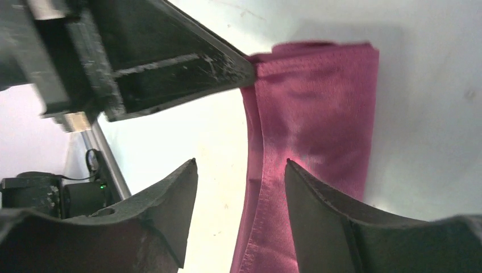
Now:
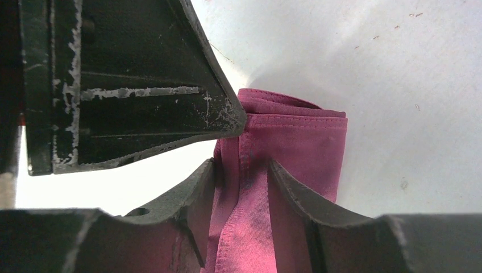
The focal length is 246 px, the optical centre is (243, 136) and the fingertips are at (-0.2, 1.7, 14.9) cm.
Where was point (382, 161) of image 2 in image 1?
[431, 71]
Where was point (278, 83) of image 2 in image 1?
[319, 28]
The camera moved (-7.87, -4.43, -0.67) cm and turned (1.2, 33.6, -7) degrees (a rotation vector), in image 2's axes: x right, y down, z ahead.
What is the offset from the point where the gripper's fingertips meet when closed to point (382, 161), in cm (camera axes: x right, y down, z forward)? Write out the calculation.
Match in image 1: (431, 71)
Lens distortion: small
Without the rotation = (431, 71) rotated by (-1.2, -33.6, 7) degrees = (264, 100)
Disparity in x = 264 - 382 = -118 px
Pixels from centre = 264 - 243 = 21 px
Depth = (focal length * move right - pixels from centre * move ahead) / disparity = (246 * (-7.87) - 21 * (-0.67)) / (-118) = (-1936.02 - (-14.07)) / (-118) = -1921.95 / (-118) = 16.3 cm
Right of the camera = (x - centre x) * depth / focal length = (382 - 243) * 16.3 / 246 = 9.2 cm
Down from the camera = (y - centre y) * depth / focal length = (161 - 136) * 16.3 / 246 = 1.7 cm
Offset = (right, down, depth) - fingertips = (9.2, 1.7, 16.3) - (-0.2, 1.7, 14.9) = (9.4, 0.0, 1.4) cm
Between the fingers? no
